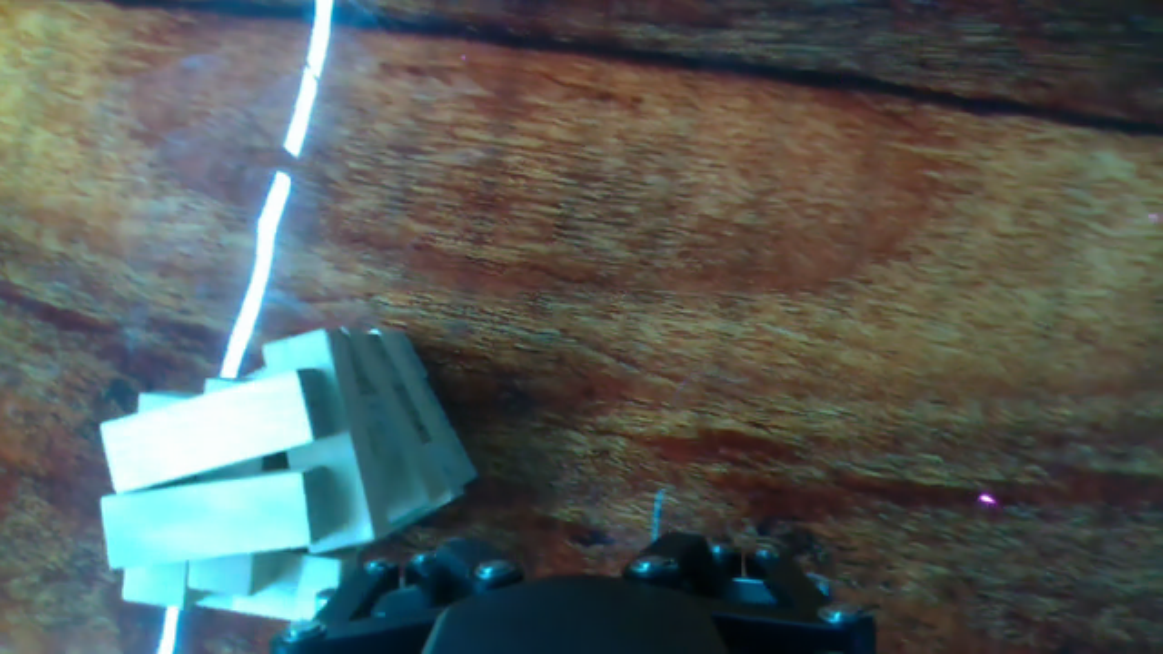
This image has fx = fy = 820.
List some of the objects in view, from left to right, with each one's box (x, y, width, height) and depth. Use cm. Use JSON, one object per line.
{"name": "wooden block", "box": [102, 371, 218, 121], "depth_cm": 27.8}
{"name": "wooden block", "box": [102, 469, 227, 100], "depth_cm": 27.3}
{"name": "wooden block", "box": [122, 561, 80, 48], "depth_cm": 29.4}
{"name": "wooden block", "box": [138, 391, 58, 21], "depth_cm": 29.2}
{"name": "wooden block", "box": [187, 552, 91, 44], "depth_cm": 29.0}
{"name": "wooden block", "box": [198, 550, 158, 71], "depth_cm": 30.2}
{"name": "wooden block", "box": [263, 331, 126, 223], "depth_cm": 28.4}
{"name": "wooden block", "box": [351, 334, 105, 196], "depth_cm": 31.0}
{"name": "wooden block", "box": [369, 331, 107, 158], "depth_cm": 35.2}

